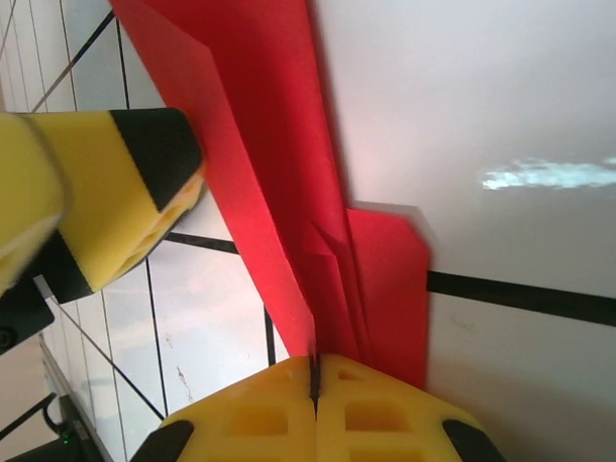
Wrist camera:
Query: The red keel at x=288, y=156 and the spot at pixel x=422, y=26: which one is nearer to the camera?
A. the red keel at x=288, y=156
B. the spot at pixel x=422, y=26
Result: B. the spot at pixel x=422, y=26
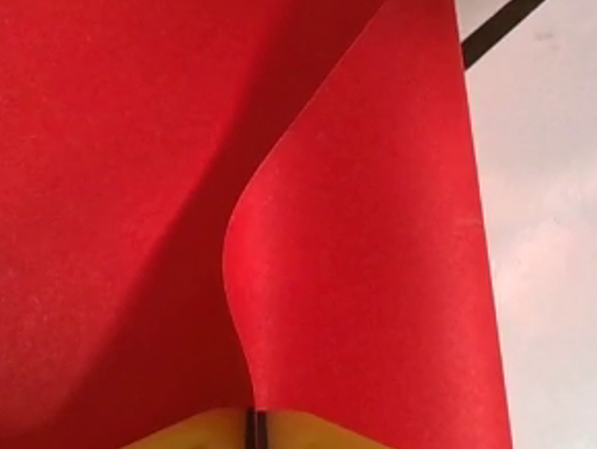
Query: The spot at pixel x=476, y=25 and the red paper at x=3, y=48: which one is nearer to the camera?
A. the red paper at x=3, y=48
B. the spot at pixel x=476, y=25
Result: A. the red paper at x=3, y=48
